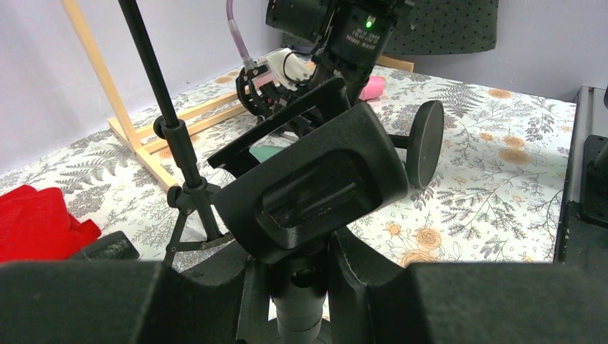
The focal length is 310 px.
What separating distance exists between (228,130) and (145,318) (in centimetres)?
54.0

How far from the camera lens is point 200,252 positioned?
0.345 meters

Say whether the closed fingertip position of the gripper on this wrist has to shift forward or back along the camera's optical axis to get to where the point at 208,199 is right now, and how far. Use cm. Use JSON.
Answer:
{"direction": "forward", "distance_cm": 14.7}

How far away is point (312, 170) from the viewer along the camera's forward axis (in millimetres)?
80

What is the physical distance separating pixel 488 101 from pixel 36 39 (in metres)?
0.778

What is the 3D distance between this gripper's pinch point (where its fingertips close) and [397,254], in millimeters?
217

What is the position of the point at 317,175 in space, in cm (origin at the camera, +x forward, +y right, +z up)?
(8.1, 0.3, 0.0)

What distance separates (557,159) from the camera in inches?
17.20

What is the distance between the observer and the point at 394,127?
1.727 feet

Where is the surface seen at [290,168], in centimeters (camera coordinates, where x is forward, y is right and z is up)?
(7.8, -0.4, 0.2)

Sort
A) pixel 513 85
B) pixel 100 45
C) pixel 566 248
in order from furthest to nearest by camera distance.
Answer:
pixel 513 85 > pixel 100 45 > pixel 566 248

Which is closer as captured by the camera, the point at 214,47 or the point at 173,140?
the point at 173,140

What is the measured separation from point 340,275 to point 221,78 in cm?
73.9

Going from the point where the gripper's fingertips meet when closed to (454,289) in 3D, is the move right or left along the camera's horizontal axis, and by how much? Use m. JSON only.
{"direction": "right", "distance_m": 0.018}

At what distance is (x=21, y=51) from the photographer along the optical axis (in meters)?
0.469

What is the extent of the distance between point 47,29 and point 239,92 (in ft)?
1.053

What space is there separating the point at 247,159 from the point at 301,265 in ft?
0.133

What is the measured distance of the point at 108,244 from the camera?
1.011 feet

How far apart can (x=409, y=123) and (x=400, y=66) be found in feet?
0.850

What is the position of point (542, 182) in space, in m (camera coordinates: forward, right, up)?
(0.403, 0.313, -0.009)

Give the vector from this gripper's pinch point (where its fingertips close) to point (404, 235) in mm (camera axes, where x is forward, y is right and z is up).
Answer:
(199, 115, -49)

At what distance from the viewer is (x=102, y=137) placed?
1.820ft

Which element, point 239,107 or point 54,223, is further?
point 239,107

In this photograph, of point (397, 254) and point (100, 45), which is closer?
point (397, 254)

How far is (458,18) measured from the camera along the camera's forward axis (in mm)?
619

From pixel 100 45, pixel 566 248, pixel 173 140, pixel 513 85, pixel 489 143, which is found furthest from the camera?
pixel 513 85

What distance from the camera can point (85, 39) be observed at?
0.374m
